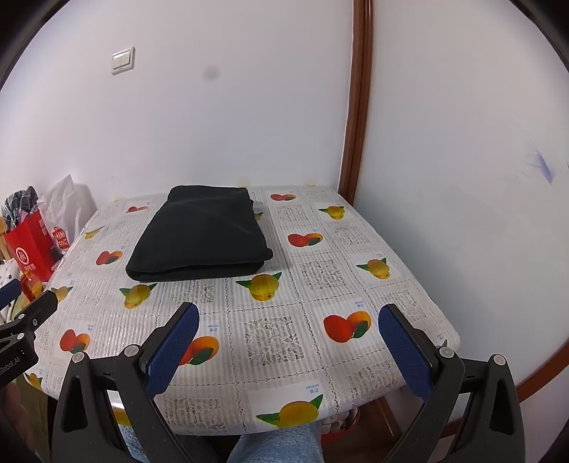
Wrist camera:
(1) Depth of the surface at (302, 392) from the viewer? Roughly is fine. Answer in a sentence.
Solution: By my estimate, the surface at (302, 392) is 24 centimetres from the camera.
(2) Of the surface at (288, 197) and the surface at (456, 234), which one is farther from the camera? Answer in a sentence.
Solution: In terms of distance to the camera, between the surface at (456, 234) and the surface at (288, 197) the larger belongs to the surface at (288, 197).
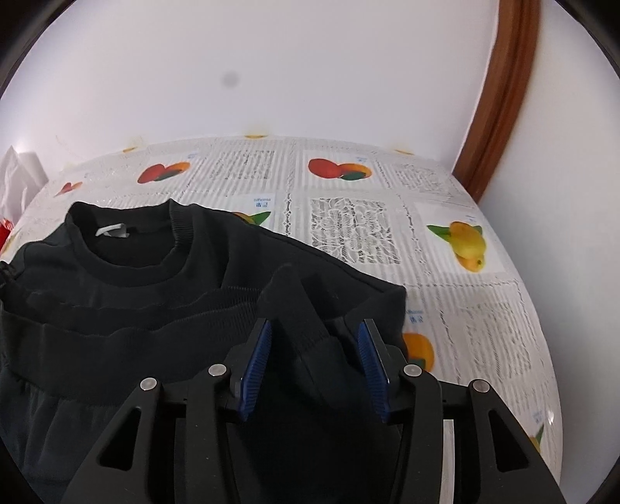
(3) Depth of the surface at (217, 445) from the viewer? Roughly is fine. Answer in a sentence.
Solution: By my estimate, the surface at (217, 445) is 4 centimetres from the camera.
(4) Of the surface at (303, 121) and the surface at (128, 243), which one is farther from the camera? Answer in a sentence.
Solution: In terms of distance to the camera, between the surface at (128, 243) and the surface at (303, 121) the larger belongs to the surface at (303, 121).
